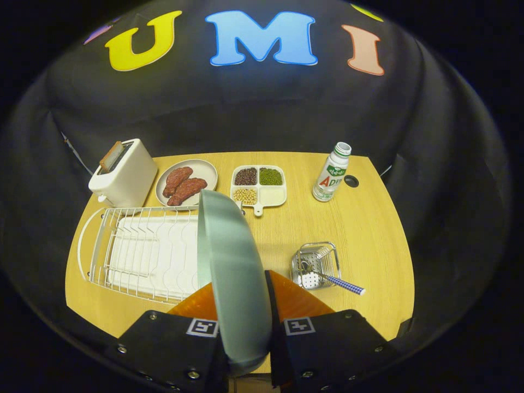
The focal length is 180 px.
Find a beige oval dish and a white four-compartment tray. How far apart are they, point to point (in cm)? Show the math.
Beige oval dish: pixel (208, 176), depth ≈ 53.2 cm
White four-compartment tray: pixel (258, 185), depth ≈ 50.0 cm
Offset in the image plane ≈ 16.0 cm
Depth offset = 53.2 − 50.0 = 3.2 cm
Total distance = √(offset in the image plane² + depth offset²) = √(16.0² + 3.2²) = 16.3 cm
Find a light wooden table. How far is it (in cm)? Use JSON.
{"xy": [368, 229], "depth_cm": 42.8}
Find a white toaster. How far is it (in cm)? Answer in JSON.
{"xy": [123, 173], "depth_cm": 36.8}
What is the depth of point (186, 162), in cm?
55.2
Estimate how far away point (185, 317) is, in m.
0.064
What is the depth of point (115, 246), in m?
0.377
